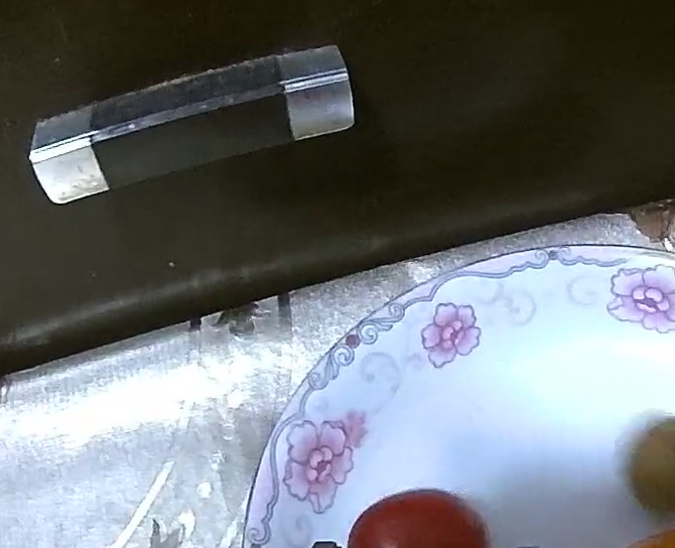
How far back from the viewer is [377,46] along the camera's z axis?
211 mm

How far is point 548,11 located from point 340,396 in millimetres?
131

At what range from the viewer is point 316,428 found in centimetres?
19.7

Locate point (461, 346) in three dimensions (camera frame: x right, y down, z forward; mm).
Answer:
(37, 21, 219)

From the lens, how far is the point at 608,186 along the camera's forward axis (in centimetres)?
26.0

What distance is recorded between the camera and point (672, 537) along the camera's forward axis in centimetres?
15.1

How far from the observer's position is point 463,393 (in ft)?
0.70

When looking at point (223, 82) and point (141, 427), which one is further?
point (141, 427)

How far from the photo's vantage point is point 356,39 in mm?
209

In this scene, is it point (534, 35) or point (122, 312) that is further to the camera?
point (122, 312)

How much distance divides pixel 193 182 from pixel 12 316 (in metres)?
0.08

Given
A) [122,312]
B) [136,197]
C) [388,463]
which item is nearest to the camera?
[388,463]

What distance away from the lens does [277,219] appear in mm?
244

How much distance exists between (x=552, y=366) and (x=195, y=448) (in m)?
0.11

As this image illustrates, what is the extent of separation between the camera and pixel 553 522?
0.19m

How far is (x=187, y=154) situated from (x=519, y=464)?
0.13 meters

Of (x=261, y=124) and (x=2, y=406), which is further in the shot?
(x=2, y=406)

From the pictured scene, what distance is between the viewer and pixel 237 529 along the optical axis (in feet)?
0.68

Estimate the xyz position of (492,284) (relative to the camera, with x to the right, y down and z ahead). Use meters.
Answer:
(0.046, 0.003, 0.221)

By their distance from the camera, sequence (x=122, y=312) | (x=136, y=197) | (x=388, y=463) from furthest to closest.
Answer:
1. (x=122, y=312)
2. (x=136, y=197)
3. (x=388, y=463)

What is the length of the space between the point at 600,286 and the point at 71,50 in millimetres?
169

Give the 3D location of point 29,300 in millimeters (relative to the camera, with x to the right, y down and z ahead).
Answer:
(-105, 6, 241)

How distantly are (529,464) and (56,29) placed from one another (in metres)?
0.18
